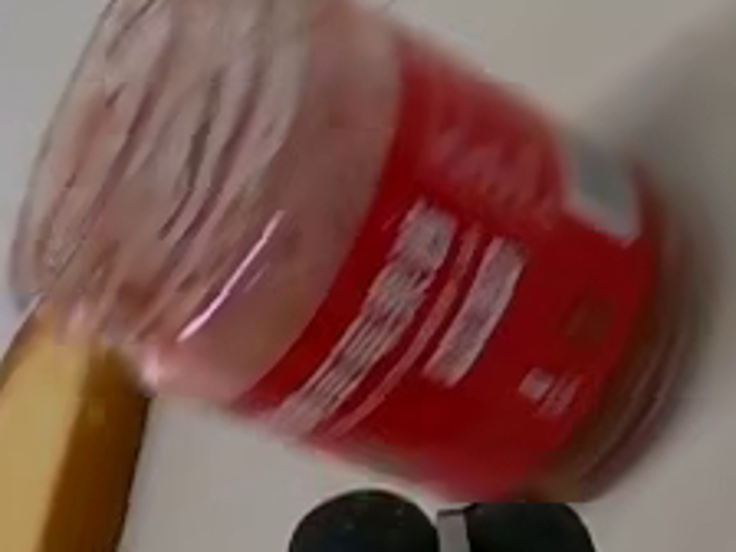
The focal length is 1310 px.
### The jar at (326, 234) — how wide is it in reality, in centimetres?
Approximately 5.2 cm.

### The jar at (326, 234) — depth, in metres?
Approximately 0.152 m.

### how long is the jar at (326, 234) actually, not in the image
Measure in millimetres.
Around 93 mm long.

